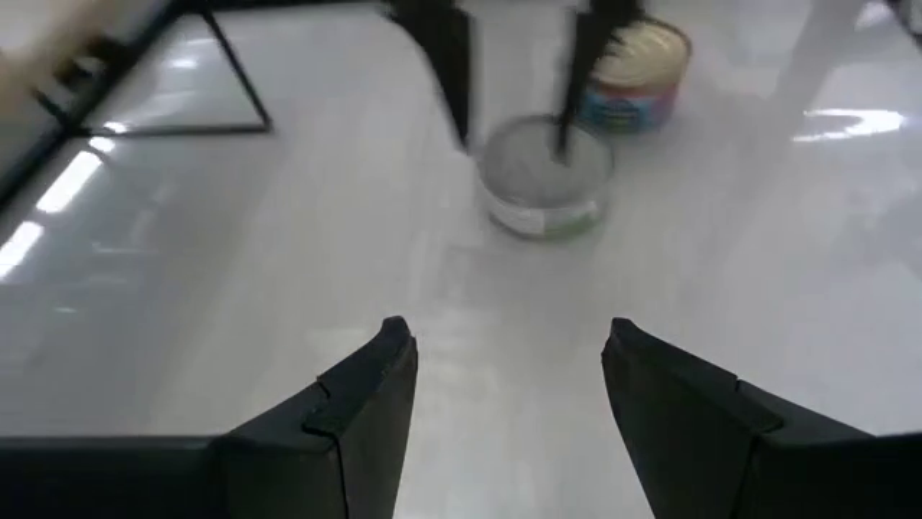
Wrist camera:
- What's the along-axis gap between the gripper tips and the silver can @ (546,173)?
- Ignoring sideways offset, the silver can @ (546,173) is ahead of the fingertips along the approach axis by 0.165 m.
- The gripper needs to line up with the silver can @ (546,173); what side-to-side move does that take?
- Measured sideways from the fingers, the position of the silver can @ (546,173) is 0.034 m to the right.
- In the gripper's own coordinates, how far up or down is the silver can @ (546,173) from its approach axis?
- The vertical component of the silver can @ (546,173)'s offset from the gripper axis, in the wrist image, is 0.014 m up.
